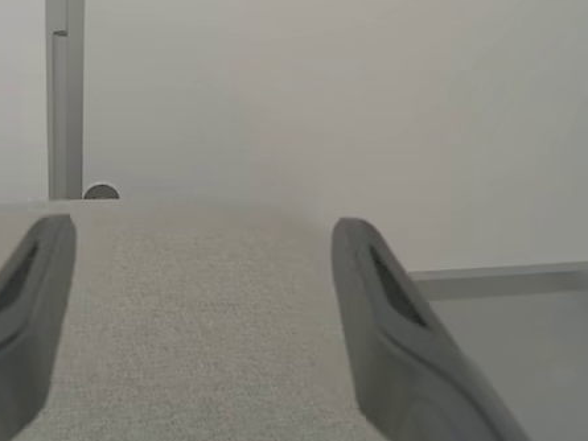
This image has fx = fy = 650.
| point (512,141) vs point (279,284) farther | point (512,141) |
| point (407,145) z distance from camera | 80.0 cm |
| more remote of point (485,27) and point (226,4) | point (485,27) |
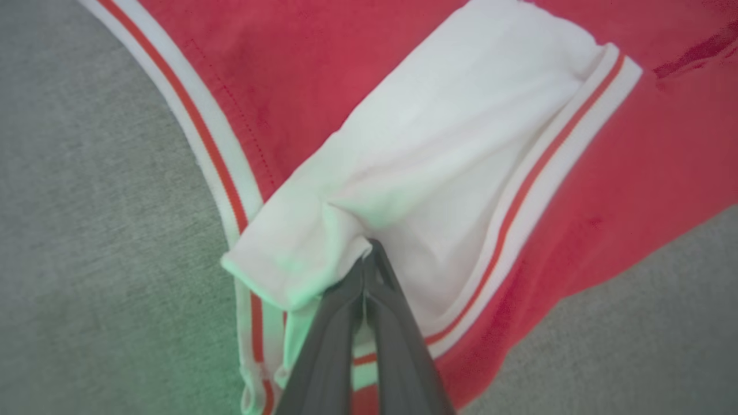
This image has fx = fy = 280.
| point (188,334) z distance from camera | 9.5 cm |
